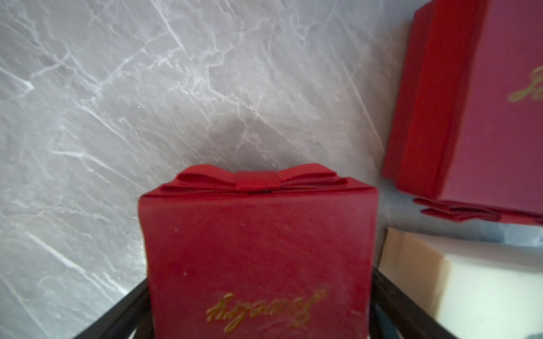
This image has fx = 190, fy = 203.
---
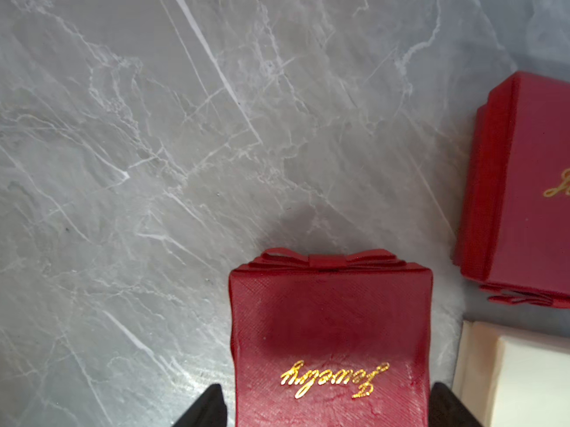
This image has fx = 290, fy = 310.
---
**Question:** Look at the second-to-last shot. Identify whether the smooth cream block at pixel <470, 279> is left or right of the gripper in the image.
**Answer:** right

